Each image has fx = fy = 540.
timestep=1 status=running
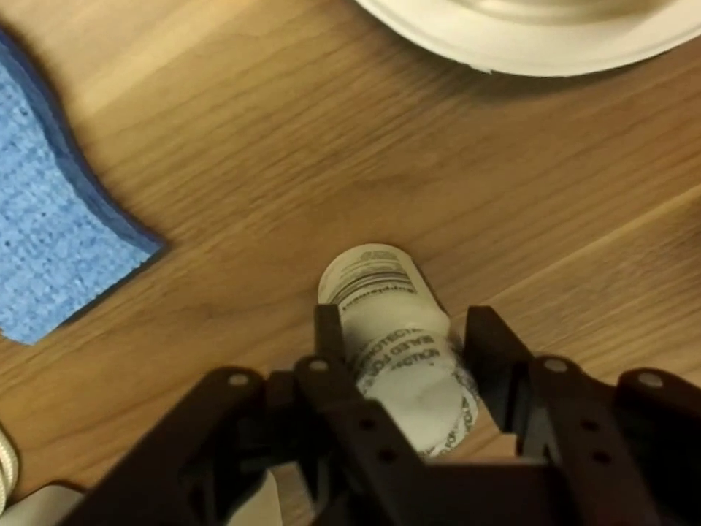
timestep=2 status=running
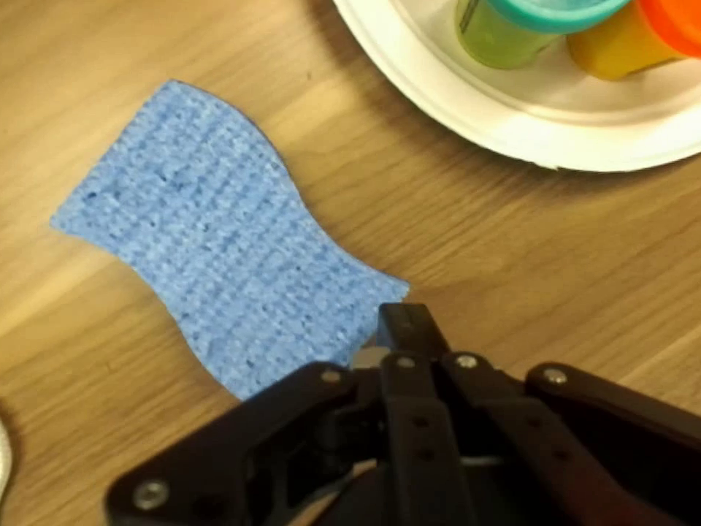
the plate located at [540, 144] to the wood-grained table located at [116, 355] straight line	6.7 inches
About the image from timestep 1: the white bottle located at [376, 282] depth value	7.5 inches
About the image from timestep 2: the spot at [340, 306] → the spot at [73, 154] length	4.4 inches
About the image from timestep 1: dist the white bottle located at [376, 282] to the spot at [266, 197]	2.3 inches
